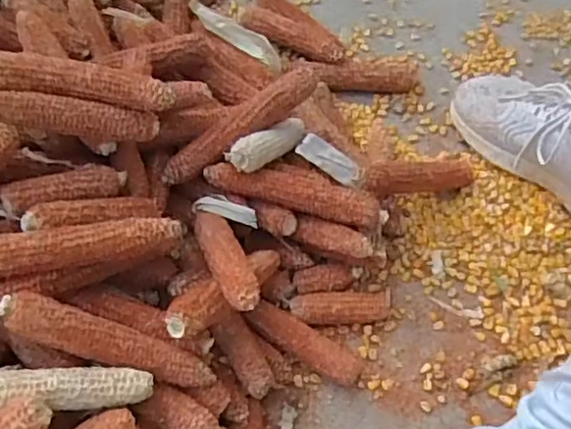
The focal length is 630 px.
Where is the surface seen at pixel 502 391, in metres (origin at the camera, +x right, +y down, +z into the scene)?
(0.199, 0.162, 0.584)

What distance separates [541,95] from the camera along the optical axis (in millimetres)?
657

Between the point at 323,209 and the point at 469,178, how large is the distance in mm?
189

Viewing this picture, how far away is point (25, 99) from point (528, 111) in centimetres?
48.4

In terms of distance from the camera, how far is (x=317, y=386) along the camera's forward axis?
590 millimetres

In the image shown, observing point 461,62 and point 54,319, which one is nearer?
point 54,319

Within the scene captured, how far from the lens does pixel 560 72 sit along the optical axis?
79.3 cm

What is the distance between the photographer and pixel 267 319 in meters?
0.594

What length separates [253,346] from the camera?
22.09 inches

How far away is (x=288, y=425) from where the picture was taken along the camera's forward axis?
1.855ft

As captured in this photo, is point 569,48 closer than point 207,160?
No

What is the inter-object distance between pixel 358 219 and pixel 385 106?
220 mm

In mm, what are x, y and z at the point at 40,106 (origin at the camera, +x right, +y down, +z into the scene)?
(-196, -86, 500)

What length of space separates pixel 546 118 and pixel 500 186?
0.085 meters

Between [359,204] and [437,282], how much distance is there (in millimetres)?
124

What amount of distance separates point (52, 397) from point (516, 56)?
667mm

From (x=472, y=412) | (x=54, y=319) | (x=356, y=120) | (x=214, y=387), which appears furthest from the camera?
(x=356, y=120)

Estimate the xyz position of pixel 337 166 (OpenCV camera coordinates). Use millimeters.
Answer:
(52, -47, 624)

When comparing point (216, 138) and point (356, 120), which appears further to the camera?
point (356, 120)

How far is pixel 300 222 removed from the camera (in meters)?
0.607

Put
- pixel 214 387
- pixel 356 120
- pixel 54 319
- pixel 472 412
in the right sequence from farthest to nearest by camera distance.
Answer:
pixel 356 120 > pixel 472 412 > pixel 214 387 > pixel 54 319

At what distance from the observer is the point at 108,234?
18.81 inches

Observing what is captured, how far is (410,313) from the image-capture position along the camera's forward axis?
0.624 m
